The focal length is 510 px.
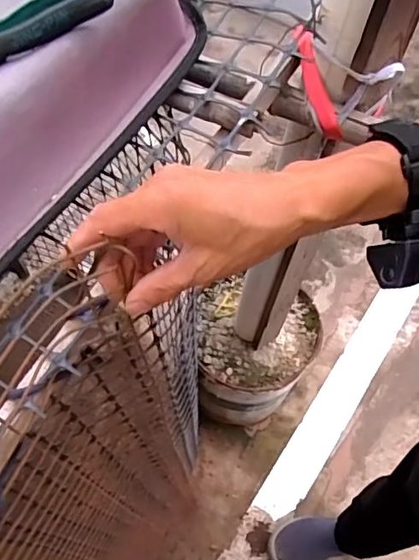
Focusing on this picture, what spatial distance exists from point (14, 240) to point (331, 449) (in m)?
1.126

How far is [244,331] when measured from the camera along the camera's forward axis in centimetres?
107.4

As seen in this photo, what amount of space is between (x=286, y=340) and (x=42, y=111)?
79.5 centimetres

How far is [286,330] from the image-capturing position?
110.0 cm

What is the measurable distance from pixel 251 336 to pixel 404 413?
56.0 centimetres

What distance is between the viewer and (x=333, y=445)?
1.305 meters

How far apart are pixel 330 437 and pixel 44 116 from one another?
1149 mm

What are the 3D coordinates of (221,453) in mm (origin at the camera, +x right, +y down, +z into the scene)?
(31, 444, 1278)

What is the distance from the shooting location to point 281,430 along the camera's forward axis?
1.317 metres

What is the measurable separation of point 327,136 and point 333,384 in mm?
967

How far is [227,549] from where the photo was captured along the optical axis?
3.827 feet

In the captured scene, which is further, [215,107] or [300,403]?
[300,403]

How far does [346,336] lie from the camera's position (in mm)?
1461

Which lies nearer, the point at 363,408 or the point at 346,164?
the point at 346,164

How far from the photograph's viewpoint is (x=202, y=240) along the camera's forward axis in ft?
0.999

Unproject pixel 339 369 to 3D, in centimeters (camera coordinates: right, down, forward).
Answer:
(35.2, 24.9, 141.1)

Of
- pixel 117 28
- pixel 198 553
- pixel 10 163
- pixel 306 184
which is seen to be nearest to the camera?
pixel 306 184

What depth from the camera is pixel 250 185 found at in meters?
0.317

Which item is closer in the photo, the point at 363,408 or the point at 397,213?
the point at 397,213

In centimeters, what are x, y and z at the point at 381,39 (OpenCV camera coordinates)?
(14.6, -20.3, 47.1)

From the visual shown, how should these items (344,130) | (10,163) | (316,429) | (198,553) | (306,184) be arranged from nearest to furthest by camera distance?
1. (306,184)
2. (10,163)
3. (344,130)
4. (198,553)
5. (316,429)

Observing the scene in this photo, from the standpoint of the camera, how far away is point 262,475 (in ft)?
4.123

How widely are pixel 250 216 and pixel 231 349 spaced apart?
0.781 m
